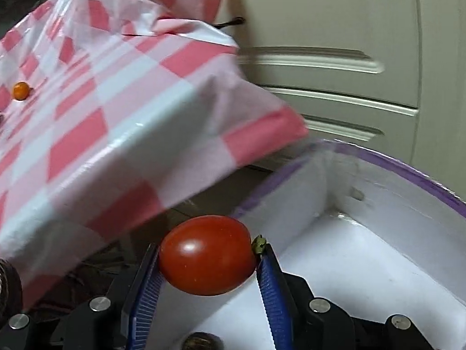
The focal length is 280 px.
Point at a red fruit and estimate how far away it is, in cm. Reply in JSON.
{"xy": [206, 255], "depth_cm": 10.1}
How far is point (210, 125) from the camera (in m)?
0.170
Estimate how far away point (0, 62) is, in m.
0.512
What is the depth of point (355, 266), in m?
0.264
